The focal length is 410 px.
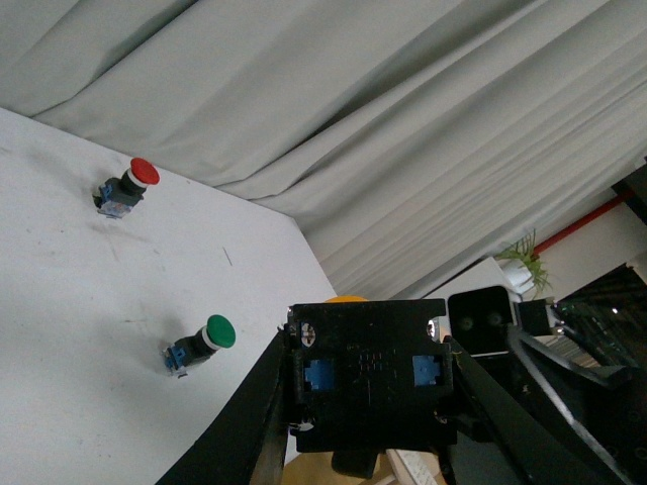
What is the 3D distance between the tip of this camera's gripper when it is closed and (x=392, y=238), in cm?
116.7

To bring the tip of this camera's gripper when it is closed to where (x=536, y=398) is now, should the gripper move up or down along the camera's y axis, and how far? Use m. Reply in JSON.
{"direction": "down", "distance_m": 0.035}

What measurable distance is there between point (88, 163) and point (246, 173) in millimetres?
287

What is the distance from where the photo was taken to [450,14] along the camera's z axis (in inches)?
24.65

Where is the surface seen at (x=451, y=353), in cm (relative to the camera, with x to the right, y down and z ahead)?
(2.7, 2.2, 8.6)

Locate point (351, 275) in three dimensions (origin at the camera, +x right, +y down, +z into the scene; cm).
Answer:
(9.3, 9.0, 135.4)

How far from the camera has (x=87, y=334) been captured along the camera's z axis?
0.373 metres

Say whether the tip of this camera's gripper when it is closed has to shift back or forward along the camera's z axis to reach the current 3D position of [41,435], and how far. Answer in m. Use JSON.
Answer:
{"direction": "forward", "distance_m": 0.193}

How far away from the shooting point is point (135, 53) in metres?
0.437

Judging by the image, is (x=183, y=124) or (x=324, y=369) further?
(x=183, y=124)

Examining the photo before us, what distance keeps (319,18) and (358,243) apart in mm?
729

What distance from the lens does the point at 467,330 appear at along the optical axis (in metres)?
0.231

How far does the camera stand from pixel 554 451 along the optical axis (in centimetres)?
6.4

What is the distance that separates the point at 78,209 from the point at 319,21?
0.375m

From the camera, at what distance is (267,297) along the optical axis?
707 millimetres

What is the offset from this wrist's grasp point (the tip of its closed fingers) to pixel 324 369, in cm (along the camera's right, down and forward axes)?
(-0.9, 0.4, -1.7)

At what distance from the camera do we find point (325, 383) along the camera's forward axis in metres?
0.084

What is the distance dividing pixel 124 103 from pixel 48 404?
35.4 cm

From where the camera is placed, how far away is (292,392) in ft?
0.274

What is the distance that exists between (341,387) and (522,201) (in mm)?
1675

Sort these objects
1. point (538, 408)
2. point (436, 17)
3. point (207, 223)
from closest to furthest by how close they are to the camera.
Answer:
1. point (538, 408)
2. point (436, 17)
3. point (207, 223)

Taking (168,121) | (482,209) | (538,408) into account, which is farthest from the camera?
(482,209)

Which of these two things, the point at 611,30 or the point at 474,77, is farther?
the point at 611,30

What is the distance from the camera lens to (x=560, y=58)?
850 millimetres

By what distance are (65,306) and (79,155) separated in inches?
9.08

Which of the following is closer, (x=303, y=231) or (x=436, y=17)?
(x=436, y=17)

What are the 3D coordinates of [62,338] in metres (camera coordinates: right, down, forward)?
(-0.230, 0.080, 0.351)
